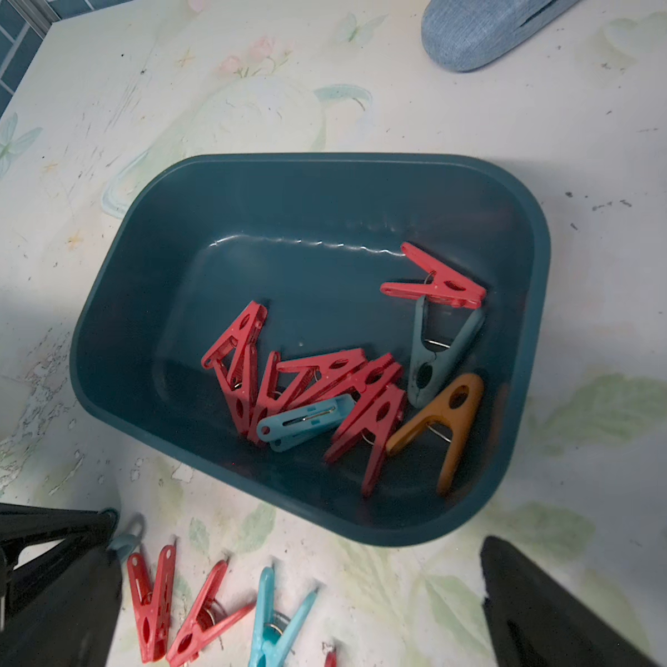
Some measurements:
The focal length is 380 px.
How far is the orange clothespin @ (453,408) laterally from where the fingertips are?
Right 8cm
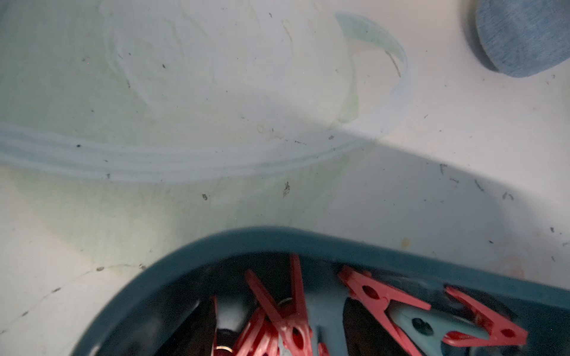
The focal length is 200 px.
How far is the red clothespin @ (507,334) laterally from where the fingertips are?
Right 14cm
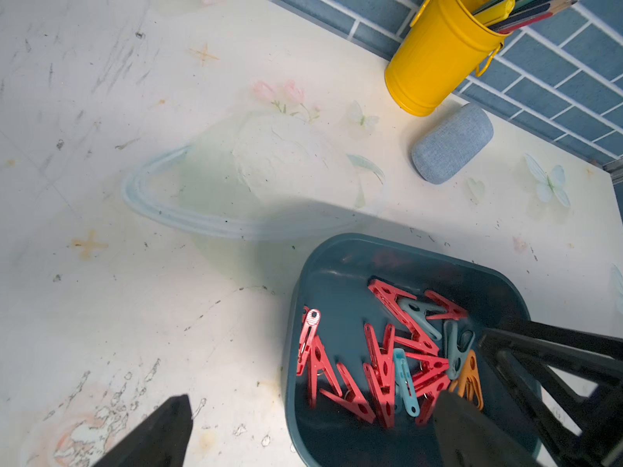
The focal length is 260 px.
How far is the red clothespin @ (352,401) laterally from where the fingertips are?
Right 4cm
